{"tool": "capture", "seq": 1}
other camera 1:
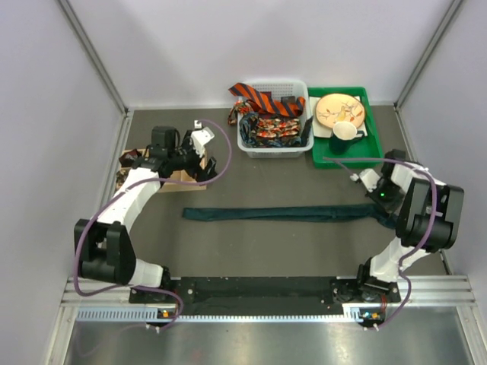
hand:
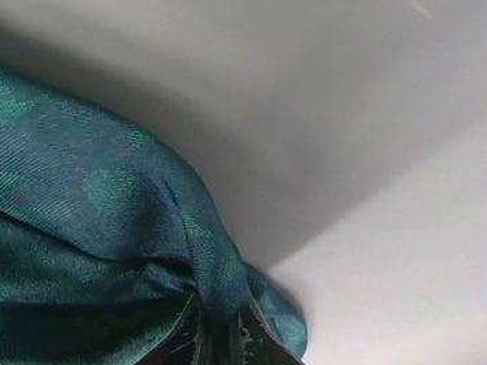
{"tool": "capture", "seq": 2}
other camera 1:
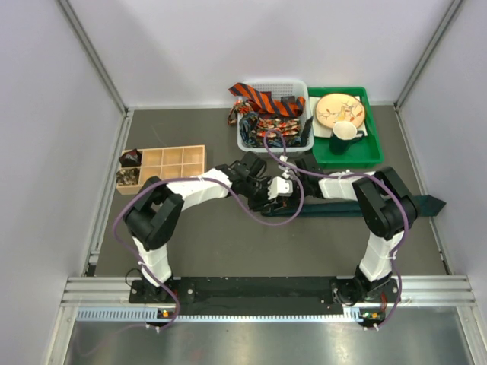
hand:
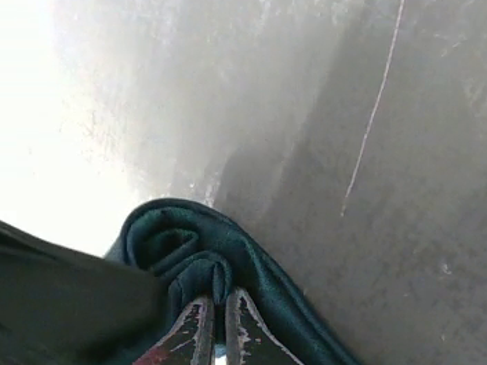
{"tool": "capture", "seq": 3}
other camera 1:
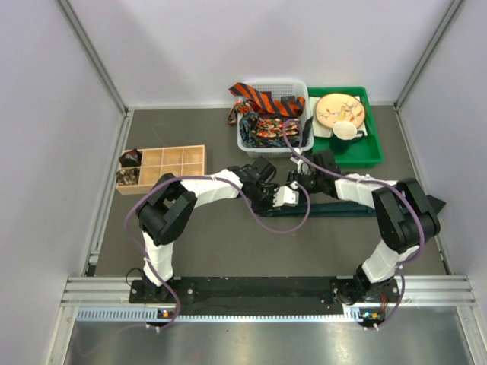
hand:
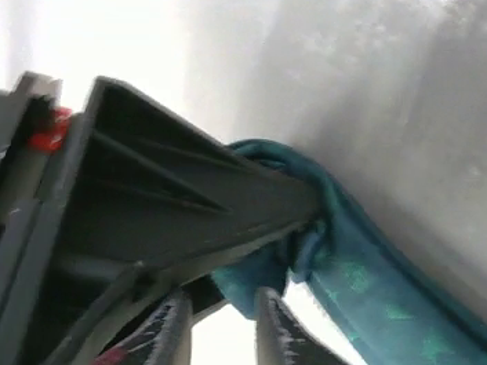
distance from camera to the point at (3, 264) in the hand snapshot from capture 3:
106 mm
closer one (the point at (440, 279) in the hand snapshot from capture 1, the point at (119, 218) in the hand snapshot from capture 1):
the point at (119, 218) in the hand snapshot from capture 1
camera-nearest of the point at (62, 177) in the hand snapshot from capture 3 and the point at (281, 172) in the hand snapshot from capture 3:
the point at (62, 177) in the hand snapshot from capture 3
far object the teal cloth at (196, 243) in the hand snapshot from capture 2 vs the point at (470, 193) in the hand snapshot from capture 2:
the teal cloth at (196, 243) in the hand snapshot from capture 2
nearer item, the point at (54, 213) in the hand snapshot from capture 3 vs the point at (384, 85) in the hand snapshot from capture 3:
the point at (54, 213) in the hand snapshot from capture 3
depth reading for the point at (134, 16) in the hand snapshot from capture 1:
85 mm
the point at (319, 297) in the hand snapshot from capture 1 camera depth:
162 mm
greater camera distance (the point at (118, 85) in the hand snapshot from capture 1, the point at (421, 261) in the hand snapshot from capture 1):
the point at (421, 261) in the hand snapshot from capture 1
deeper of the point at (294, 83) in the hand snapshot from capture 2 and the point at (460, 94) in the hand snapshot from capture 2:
the point at (294, 83) in the hand snapshot from capture 2
